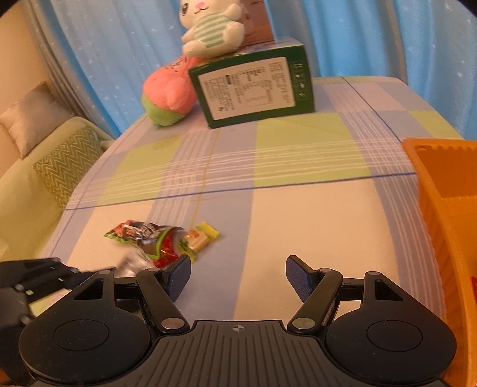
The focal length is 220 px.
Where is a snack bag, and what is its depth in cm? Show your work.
Location: (202, 234)
Endpoints: (188, 231), (205, 247)
Span in pixels = √((205 - 188)² + (247 - 231)²) = 23 px
Physical span ≈ 2.5 cm
Depth = focal length × physical span / span in pixels = 220 × 2.5 / 23 = 23.9 cm
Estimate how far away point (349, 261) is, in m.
0.176
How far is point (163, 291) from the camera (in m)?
0.074
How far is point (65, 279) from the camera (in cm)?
14.6
